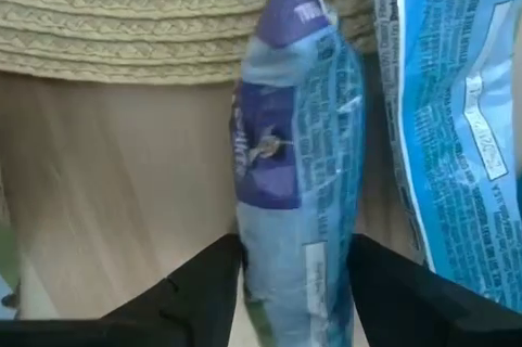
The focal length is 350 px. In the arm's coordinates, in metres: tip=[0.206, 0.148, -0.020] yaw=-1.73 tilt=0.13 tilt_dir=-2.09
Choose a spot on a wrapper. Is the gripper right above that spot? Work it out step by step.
Wrapper: pixel (297, 260)
Going straight down, the gripper lands at: (294, 248)
Error right in the image ≈ -0.005 m
Error up in the image ≈ 0.010 m, ignoring height (the point only appears below the landing spot because of the viewpoint)
Image right, in the arm's axes = (cos(yaw), sin(yaw)) = (cos(-1.73), sin(-1.73)) = (-0.159, -0.987)
Image up, in the arm's axes = (-sin(yaw), cos(yaw)) = (0.987, -0.159)
Move = error right × image right + error up × image up = -0.005 × (-0.159, -0.987) + 0.010 × (0.987, -0.159) = (0.011, 0.003) m
Target = tip + move = (0.206, 0.148) + (0.011, 0.003) = (0.217, 0.151) m
Distance to move = √(0.011² + 0.003²) = 0.011 m
Lined up (within 0.02 m)? 0.011 < 0.02, so yes
